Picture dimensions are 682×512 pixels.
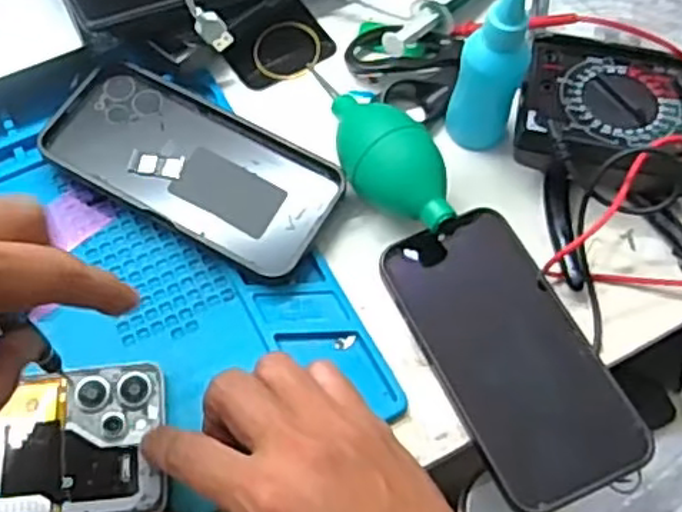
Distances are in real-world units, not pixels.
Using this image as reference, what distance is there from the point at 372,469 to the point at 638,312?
18.8 centimetres

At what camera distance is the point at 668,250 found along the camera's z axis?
17.97 inches

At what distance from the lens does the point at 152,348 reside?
0.417 meters

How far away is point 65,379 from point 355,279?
0.161 meters

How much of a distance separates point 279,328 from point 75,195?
0.148 meters

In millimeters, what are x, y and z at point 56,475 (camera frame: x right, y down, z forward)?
(-136, 104, 377)

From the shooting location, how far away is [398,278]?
0.442 meters

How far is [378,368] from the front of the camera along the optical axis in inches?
16.39

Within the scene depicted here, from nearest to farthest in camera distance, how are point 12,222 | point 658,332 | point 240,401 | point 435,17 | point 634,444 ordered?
point 12,222 < point 240,401 < point 634,444 < point 658,332 < point 435,17

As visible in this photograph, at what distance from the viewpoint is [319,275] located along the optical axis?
438mm

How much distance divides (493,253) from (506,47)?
109mm

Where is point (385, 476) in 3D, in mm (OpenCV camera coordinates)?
(16, 88, 332)

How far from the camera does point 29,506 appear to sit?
1.213ft

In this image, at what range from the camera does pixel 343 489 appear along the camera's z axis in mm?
318

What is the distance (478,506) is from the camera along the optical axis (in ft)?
1.418

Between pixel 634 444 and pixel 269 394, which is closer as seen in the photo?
pixel 269 394

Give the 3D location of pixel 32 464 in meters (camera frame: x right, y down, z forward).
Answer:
(-0.149, 0.099, 0.379)

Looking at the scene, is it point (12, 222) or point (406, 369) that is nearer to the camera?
point (12, 222)

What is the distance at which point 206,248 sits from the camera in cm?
44.0

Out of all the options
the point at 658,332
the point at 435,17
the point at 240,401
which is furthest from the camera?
the point at 435,17

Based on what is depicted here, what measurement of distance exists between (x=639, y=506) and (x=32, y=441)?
33.2 centimetres

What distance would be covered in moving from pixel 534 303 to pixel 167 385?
0.193 meters

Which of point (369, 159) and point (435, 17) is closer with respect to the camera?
point (369, 159)
